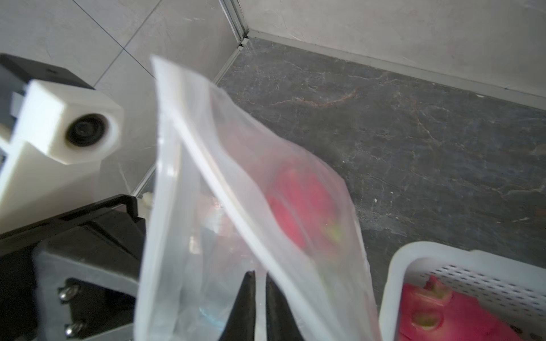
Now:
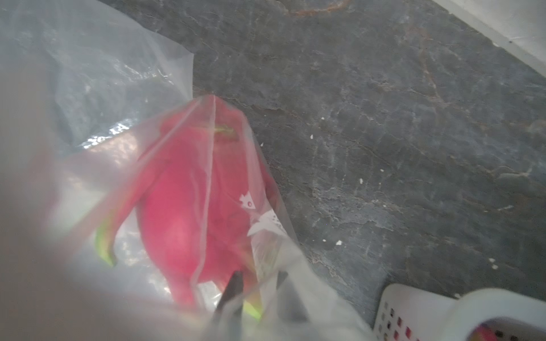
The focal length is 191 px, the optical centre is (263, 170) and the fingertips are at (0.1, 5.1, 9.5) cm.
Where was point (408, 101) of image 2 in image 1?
[407, 144]
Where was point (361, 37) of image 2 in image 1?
[366, 110]
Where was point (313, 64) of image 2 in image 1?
[334, 131]
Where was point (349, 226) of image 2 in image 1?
[369, 232]
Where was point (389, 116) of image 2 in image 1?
[393, 155]
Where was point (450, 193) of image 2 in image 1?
[457, 207]
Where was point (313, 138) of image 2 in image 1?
[338, 175]
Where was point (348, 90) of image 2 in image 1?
[360, 143]
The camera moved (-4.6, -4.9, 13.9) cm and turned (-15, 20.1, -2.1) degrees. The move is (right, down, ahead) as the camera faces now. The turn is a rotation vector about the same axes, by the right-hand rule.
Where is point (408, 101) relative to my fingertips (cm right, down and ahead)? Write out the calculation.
Match in image 1: (407, 144)
Lens distortion: small
Corrected for the turn = (407, 144) rotated by (15, -20.1, 2.1) degrees = (328, 103)
Shift in x = 328 − 408 = -80 px
Pixels from centre = 328 − 263 = 65 px
Depth = (focal length × move right − pixels from centre × move ahead) / shift = (191 × (-4.6) − 65 × 13.9) / (-80) = (-878.6 − 903.5) / (-80) = -1782.1 / (-80) = 22.3 cm
Right of the camera ≈ 17.0 cm
Down from the camera ≈ -7.6 cm
From the fingertips = (right, down, depth) − fingertips = (17.0, -7.6, 22.3) − (0.1, 5.1, 9.5) = (16.9, -12.7, 12.8) cm
Would the fingertips close on that exact spot? no
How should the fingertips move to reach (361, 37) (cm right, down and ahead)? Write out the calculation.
Match in image 1: (366, 110)
Lens distortion: small
Corrected for the turn = (366, 110) rotated by (15, -20.1, 2.1) degrees = (300, 63)
Shift in x = 300 − 361 = -61 px
Pixels from centre = 300 − 263 = 37 px
Depth = (focal length × move right − pixels from centre × move ahead) / shift = (191 × (-4.6) − 37 × 13.9) / (-61) = (-878.6 − 514.3) / (-61) = -1392.9 / (-61) = 22.8 cm
Right of the camera ≈ 11.8 cm
Down from the camera ≈ -14.9 cm
From the fingertips = (right, down, depth) − fingertips = (11.8, -14.9, 22.8) − (0.1, 5.1, 9.5) = (11.7, -20.0, 13.3) cm
Would the fingertips close on that exact spot? no
